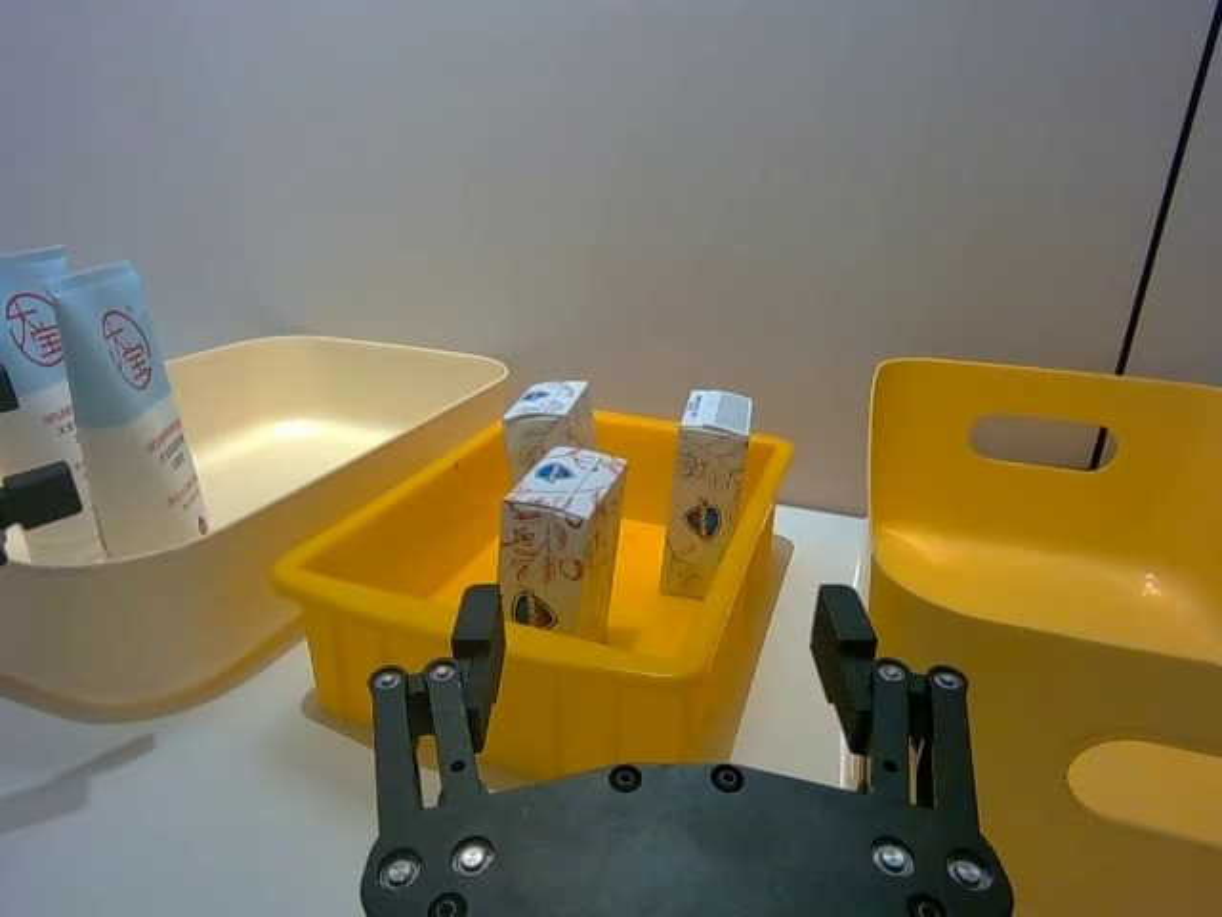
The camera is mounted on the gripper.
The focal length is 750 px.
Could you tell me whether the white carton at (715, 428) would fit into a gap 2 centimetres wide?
nope

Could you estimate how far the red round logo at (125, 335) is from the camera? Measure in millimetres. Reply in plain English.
Seen from the camera, the red round logo at (125, 335) lies at a depth of 355 millimetres.

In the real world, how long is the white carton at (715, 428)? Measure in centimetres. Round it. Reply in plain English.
The span of the white carton at (715, 428) along its longest direction is 11 centimetres.

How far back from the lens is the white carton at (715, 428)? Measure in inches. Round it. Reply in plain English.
In this image, the depth of the white carton at (715, 428) is roughly 15 inches.

